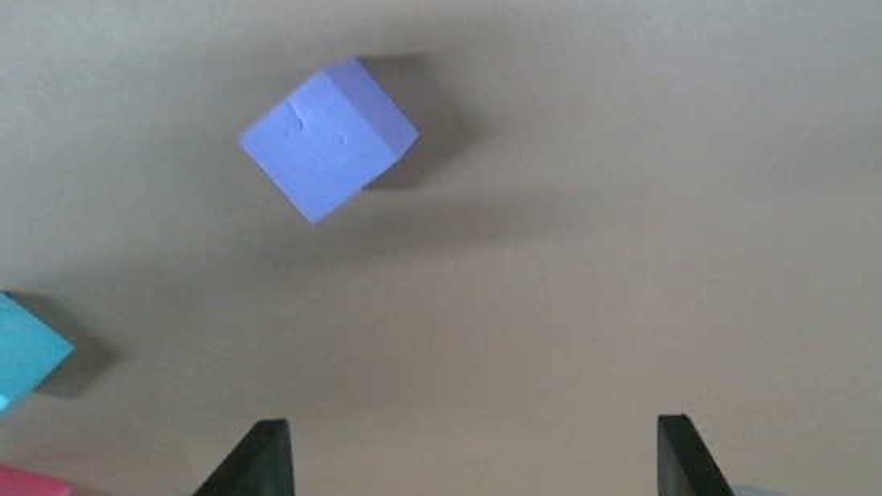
[request] Suppose a coordinate system puts the purple block at column 331, row 140 at a lower x than the blue block at column 24, row 349. Toward which image side, right or left, does x increase?
[reply] Left
[request] If the wrist rolled 180 degrees so the camera is upside down, would the purple block at column 331, row 140 show up to the left or right of the blue block at column 24, row 349?
[reply] Left
[request] If this photo were turned upside down, which would then appear higher in it: the blue block at column 24, row 349 or the purple block at column 331, row 140?
[reply] The blue block
